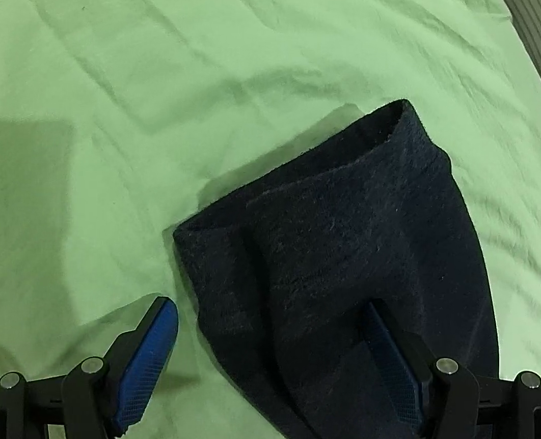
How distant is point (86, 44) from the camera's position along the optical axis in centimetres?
10.4

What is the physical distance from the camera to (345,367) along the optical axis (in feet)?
0.43

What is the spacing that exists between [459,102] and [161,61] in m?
0.21

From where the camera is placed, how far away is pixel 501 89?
21.2 centimetres

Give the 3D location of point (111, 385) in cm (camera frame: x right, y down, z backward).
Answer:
(-4.1, 4.3, -6.6)

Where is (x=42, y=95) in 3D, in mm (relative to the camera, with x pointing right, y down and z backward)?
(-95, -51, -98)

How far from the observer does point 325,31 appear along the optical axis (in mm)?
151

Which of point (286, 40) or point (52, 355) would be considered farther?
point (286, 40)

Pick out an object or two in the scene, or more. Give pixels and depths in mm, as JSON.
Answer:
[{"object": "light green bed sheet", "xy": [123, 56], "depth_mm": 111}]

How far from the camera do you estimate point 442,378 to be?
0.07 meters

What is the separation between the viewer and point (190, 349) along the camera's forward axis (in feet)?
0.41

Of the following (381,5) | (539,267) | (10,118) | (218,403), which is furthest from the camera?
(539,267)

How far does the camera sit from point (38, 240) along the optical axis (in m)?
0.10

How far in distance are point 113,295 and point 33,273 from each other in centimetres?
3.6

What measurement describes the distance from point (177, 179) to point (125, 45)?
0.07 m

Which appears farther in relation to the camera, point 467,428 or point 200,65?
point 200,65

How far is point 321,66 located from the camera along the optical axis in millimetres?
150

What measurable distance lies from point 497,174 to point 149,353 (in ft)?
0.90
